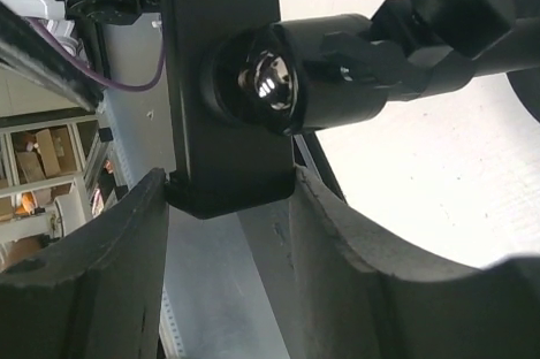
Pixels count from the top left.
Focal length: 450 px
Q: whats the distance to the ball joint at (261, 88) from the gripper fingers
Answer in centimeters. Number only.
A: 4.8
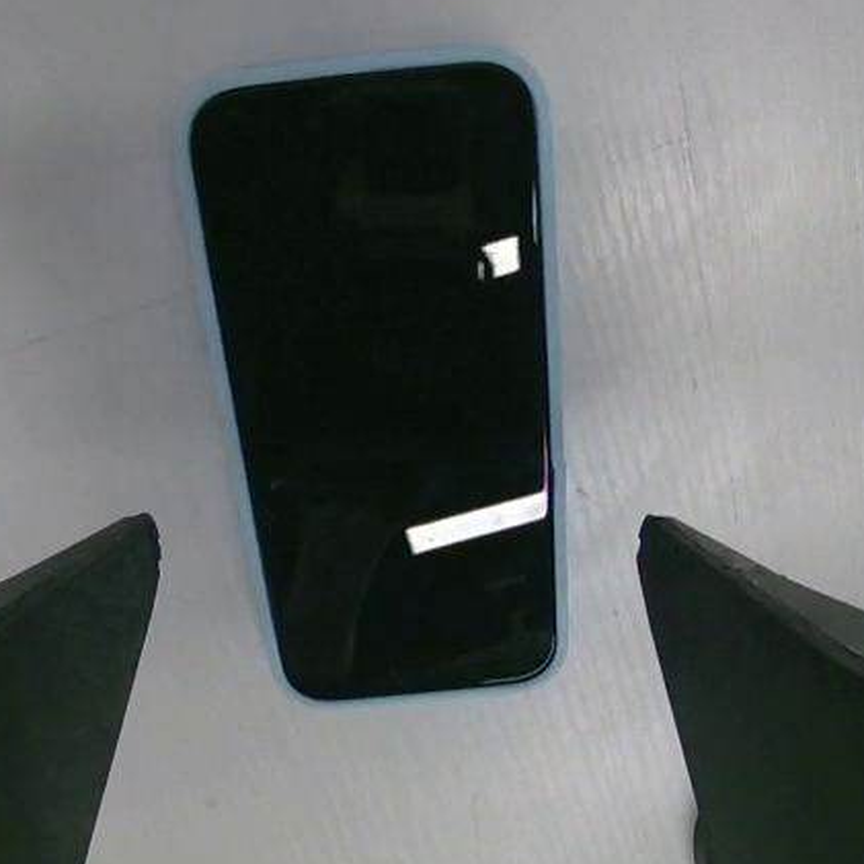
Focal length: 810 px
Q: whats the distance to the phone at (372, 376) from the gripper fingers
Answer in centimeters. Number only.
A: 4.6
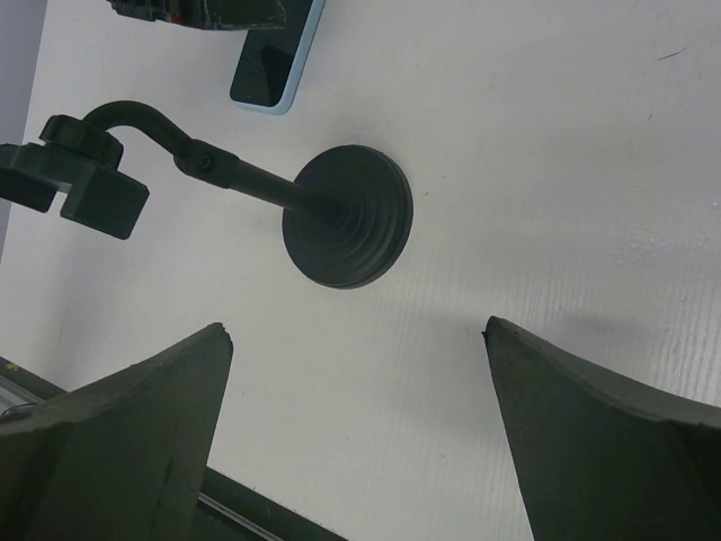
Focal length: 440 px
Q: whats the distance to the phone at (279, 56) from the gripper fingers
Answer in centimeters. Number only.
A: 32.7
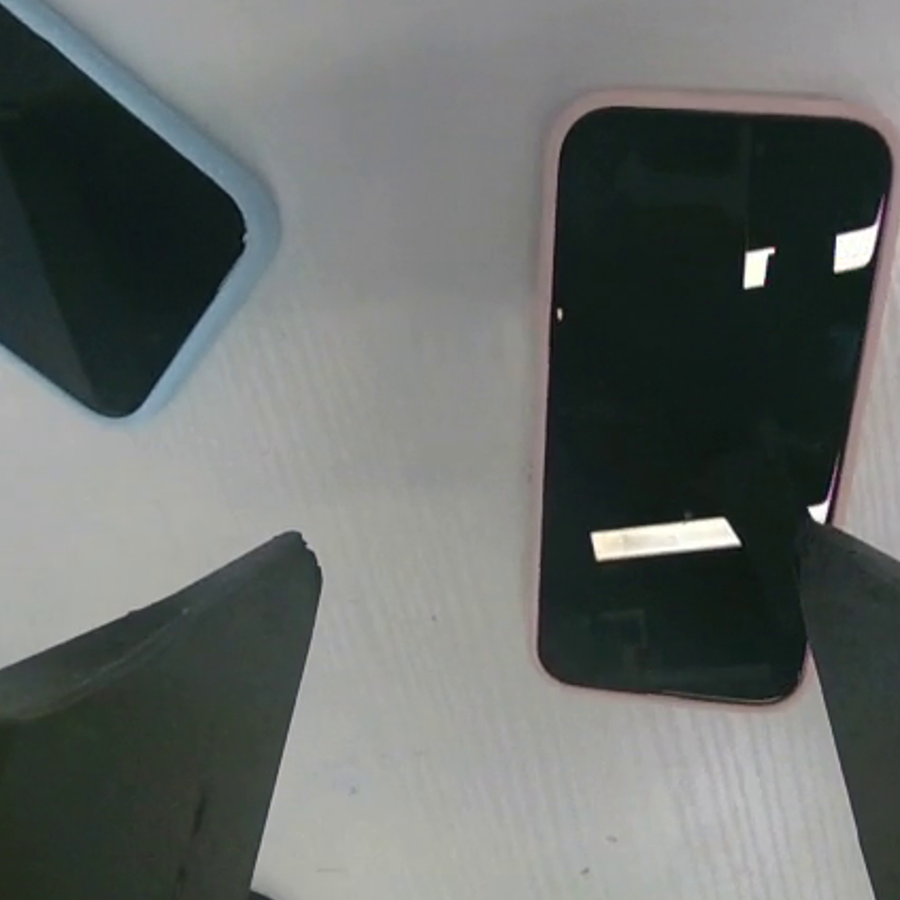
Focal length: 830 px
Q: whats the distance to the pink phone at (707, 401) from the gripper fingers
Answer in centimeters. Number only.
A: 6.2
